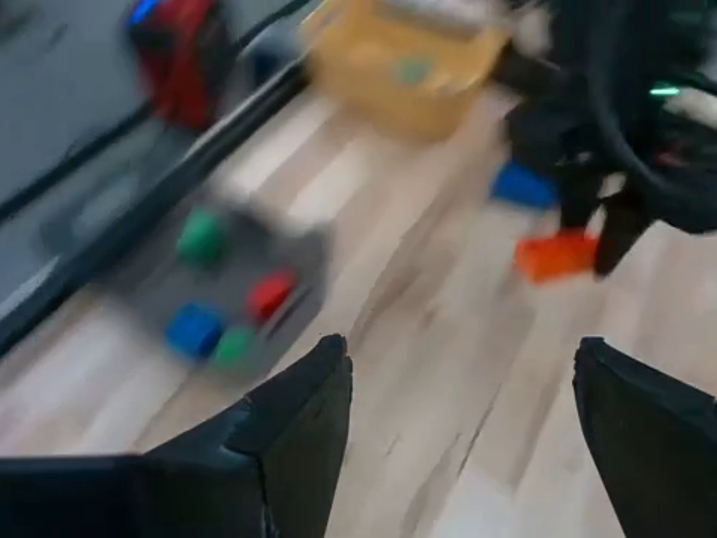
[request] Along the gripper's pointing direction, would the red cube at (269, 293) lie beyond a 20 cm advance?
[reply] yes
[request] Along the gripper's pointing direction, would the orange block at (557, 256) lie beyond a 40 cm advance?
[reply] no
[request] Along the gripper's pointing direction, would the small green cube at (202, 233) lie beyond a 17 cm advance?
[reply] yes
[request] how much left or right till im lined up with the red cube at (269, 293)
[reply] left 13.6 cm
[request] Side of the small green cube at (202, 233) with respect to the end effector: left or right?
[reply] left
